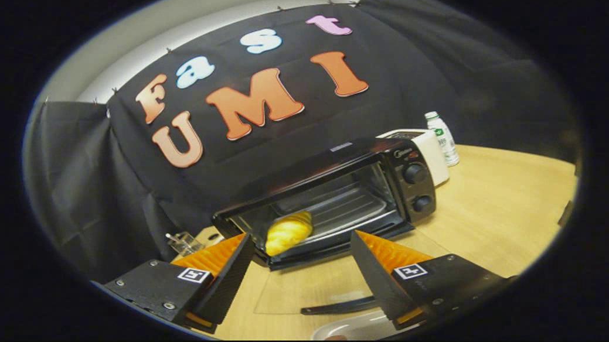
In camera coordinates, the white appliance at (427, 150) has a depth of 331mm.
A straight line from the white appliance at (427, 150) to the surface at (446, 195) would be 115mm long.
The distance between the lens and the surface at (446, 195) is 297mm.
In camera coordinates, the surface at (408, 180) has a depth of 235mm.
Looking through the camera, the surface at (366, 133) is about 740mm away.
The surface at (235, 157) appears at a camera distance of 764mm.
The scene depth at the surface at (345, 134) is 744mm.
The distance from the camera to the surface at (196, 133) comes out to 733mm.
